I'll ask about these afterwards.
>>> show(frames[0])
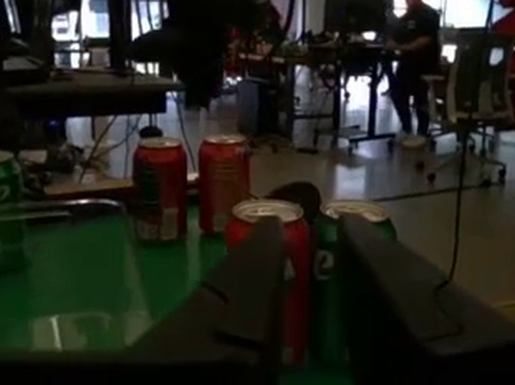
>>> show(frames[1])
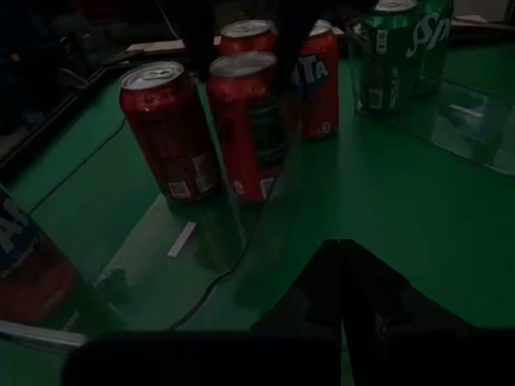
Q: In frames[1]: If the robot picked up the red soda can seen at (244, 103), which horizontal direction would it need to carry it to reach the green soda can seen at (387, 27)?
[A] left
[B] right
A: B
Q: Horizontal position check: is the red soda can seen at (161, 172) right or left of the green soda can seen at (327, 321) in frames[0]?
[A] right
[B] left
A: B
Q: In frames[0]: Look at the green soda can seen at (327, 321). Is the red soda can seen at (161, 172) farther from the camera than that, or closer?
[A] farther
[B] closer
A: A
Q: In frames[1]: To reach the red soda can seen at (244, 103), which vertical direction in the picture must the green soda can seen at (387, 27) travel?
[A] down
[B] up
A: A
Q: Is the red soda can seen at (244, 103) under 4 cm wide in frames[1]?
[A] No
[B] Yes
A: A
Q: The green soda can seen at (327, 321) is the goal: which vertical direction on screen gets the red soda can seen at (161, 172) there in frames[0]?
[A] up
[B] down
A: B
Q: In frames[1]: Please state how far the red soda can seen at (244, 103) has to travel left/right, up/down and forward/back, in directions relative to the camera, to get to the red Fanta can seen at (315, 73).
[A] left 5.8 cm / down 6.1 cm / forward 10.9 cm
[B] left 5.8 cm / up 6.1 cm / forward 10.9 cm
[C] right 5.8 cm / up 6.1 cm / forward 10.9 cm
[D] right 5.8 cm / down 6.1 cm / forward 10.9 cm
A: C
